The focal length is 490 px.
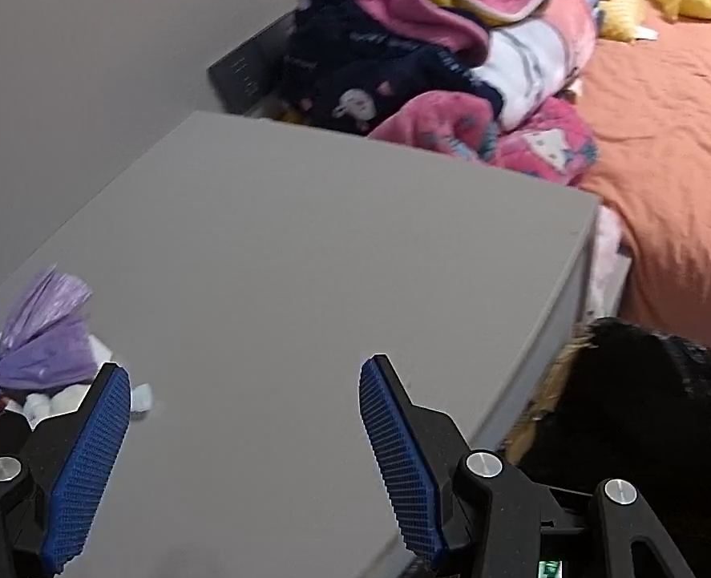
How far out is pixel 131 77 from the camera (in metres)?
0.497

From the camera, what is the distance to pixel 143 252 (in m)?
0.414

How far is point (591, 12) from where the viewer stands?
0.780 meters

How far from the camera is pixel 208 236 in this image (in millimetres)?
402

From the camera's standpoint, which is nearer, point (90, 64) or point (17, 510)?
point (17, 510)

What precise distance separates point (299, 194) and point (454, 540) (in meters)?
0.358

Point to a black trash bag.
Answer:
(708, 430)

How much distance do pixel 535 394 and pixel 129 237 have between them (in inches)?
15.13

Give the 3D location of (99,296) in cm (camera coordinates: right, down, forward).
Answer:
(-22.3, 0.9, 39.2)

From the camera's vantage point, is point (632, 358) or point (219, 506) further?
point (632, 358)

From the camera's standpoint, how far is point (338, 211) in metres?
0.375

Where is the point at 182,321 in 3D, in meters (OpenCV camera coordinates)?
(-0.126, 0.025, 0.345)

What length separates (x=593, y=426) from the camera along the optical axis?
40.3 centimetres

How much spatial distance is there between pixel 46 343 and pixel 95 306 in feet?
0.266

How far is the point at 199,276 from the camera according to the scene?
372mm

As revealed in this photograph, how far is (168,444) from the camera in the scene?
27.8 cm

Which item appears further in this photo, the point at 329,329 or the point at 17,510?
the point at 329,329

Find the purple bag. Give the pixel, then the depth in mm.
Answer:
(40, 341), 308 mm

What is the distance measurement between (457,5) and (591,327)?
0.514 metres
